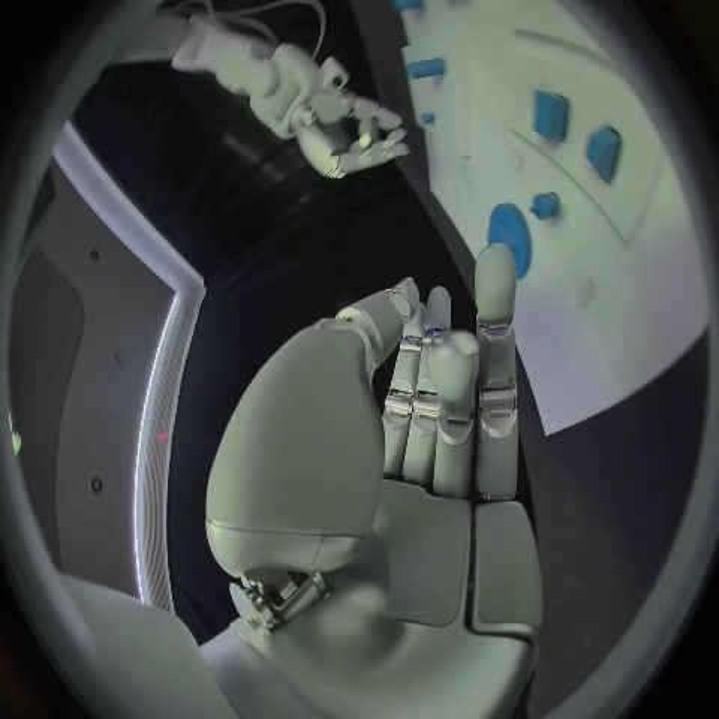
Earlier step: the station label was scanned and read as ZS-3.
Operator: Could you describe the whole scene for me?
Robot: A pale, jointed robot hand fills the lower middle of a round, fisheye-like view, and another robot arm and hand reach in from the top left. On the right is a light surface with several blue pieces, including a round one with a toothed edge. A bright light strip runs down the left side against dark surroundings.
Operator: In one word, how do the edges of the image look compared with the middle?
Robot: Darker
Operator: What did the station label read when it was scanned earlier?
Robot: It read ZS-3.
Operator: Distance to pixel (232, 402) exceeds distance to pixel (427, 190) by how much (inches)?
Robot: Roughly 16.5 inches.
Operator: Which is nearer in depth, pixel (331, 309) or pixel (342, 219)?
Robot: Pixel (331, 309).
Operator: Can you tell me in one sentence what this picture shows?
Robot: A pale robotic hand is seen up close from its wrist camera, with a second robotic hand and a light surface holding blue parts beyond it.
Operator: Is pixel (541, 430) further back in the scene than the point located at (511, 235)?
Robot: Yes.
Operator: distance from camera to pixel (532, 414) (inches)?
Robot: Roughly 7.6 inches.
